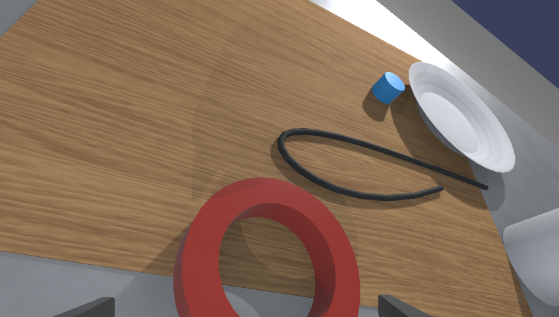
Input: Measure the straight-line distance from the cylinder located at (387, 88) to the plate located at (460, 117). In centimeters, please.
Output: approx 17.0 cm
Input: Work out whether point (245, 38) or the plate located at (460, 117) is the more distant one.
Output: That would be the plate located at (460, 117).
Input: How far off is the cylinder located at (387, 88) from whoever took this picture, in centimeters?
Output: It's about 36.7 cm away.
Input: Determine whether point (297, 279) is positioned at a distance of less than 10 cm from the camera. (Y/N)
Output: N
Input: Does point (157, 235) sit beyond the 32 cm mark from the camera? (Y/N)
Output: N
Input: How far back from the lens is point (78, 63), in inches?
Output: 8.4 in.
